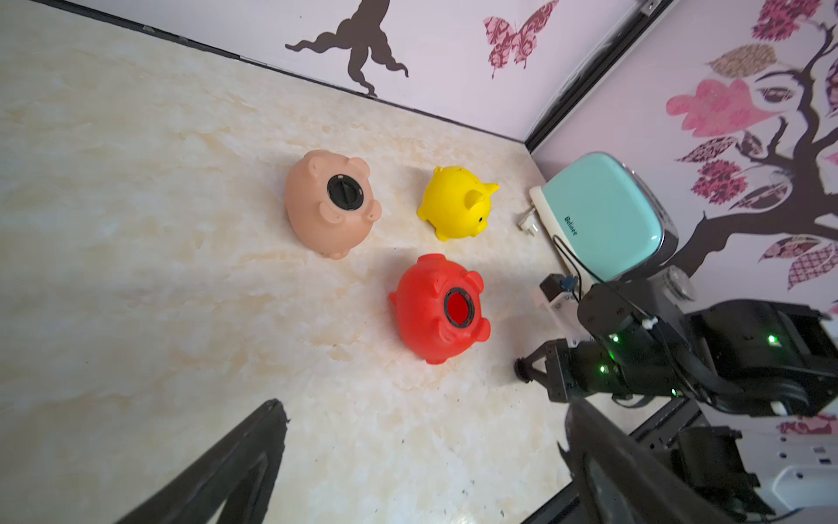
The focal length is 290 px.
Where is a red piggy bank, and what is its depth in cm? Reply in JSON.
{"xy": [434, 299], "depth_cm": 31.5}
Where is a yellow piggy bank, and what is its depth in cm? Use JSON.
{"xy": [455, 208], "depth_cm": 45.4}
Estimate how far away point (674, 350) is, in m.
0.260
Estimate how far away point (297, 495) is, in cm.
26.0
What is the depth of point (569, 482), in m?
0.392
